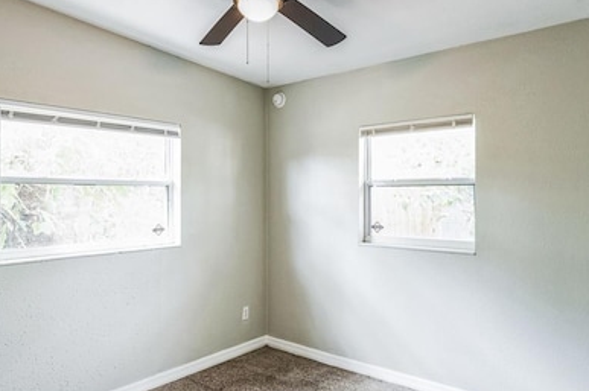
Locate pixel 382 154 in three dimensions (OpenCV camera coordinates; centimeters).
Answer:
(72, -34, 356)

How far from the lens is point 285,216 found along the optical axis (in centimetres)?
405

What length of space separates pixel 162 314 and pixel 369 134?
2167 mm

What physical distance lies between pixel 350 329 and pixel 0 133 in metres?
2.86

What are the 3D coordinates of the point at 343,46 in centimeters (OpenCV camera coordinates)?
(34, -106, 307)

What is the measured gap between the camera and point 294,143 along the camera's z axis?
3973mm

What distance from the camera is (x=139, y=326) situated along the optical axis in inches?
122

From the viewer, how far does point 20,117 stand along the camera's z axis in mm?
2510

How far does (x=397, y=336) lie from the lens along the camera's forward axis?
3.34m

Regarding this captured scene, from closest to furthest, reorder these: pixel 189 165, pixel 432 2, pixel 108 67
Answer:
pixel 432 2
pixel 108 67
pixel 189 165

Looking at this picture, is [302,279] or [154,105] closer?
[154,105]

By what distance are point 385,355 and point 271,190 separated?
5.79 feet

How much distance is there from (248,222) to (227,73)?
136cm

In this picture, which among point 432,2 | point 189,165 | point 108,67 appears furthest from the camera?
point 189,165

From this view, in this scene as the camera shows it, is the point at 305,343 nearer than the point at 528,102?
No

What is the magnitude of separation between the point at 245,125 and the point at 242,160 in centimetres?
33

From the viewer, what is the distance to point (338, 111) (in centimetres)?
369

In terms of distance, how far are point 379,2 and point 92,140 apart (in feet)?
6.68

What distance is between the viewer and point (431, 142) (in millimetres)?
3281

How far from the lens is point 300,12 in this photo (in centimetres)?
208

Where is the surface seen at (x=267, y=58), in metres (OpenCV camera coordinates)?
(-0.22, -1.06, 3.34)

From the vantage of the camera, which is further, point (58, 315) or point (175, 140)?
point (175, 140)

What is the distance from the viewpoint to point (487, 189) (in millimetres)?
2956
